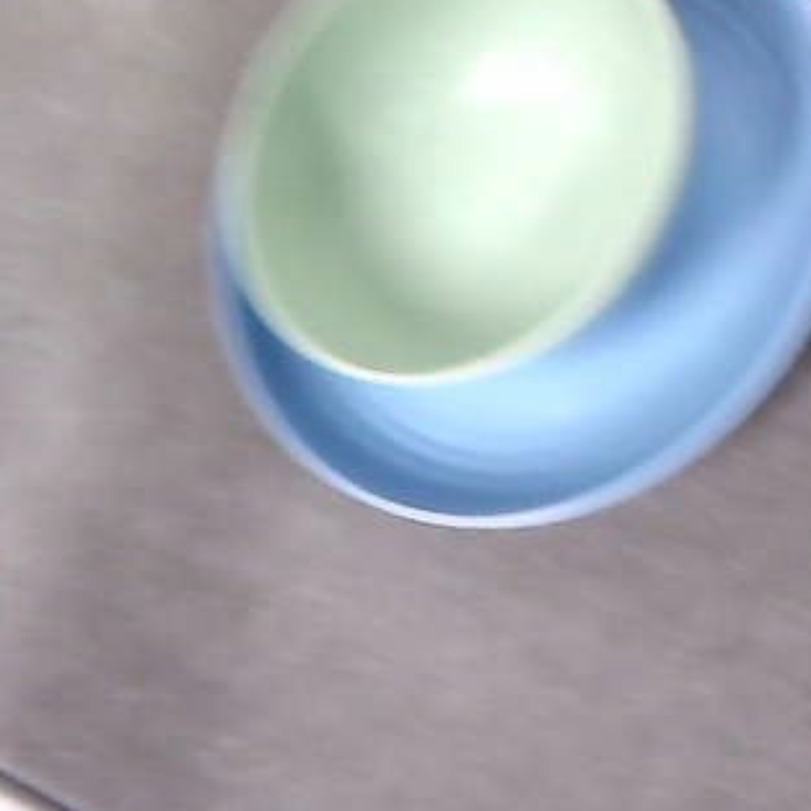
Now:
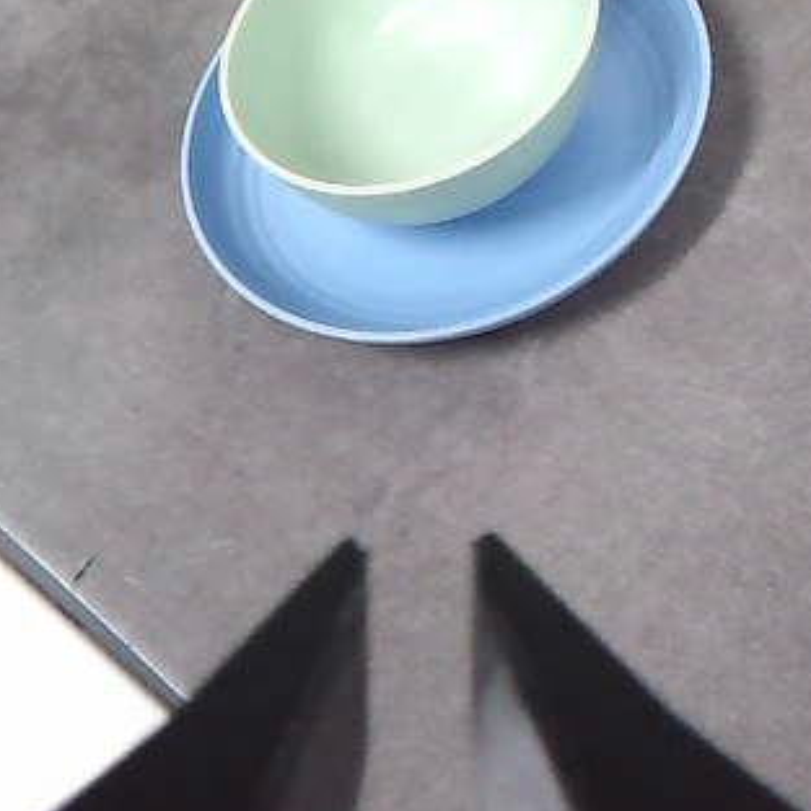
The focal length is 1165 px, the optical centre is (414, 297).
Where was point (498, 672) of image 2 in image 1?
on the gripper
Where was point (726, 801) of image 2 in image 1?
on the gripper
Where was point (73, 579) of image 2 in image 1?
[25, 772]
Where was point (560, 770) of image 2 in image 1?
on the gripper
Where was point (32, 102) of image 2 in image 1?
out of view
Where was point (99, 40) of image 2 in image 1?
out of view
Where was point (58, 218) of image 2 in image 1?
out of view
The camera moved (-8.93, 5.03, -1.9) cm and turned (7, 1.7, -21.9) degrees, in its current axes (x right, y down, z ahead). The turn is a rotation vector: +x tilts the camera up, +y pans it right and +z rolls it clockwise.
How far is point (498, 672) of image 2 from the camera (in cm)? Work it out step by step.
Same point in image 1: it moves with the camera, so can't triangulate
Depth by eye: about 10.0 cm
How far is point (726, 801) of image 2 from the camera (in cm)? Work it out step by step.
Same point in image 1: it moves with the camera, so can't triangulate
Depth by eye: about 7.4 cm
